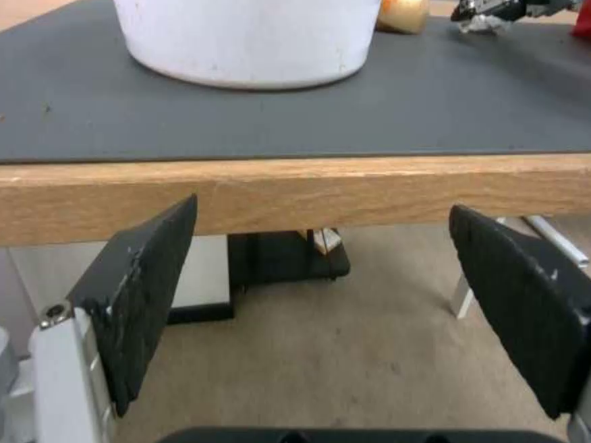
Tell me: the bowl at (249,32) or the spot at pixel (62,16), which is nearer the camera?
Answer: The bowl at (249,32)
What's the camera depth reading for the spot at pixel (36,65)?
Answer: 221 mm
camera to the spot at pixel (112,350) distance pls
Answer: 76 mm
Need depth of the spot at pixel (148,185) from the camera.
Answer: 146 mm
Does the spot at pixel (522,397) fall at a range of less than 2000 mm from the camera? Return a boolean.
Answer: True
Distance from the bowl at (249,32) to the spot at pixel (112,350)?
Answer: 150 mm
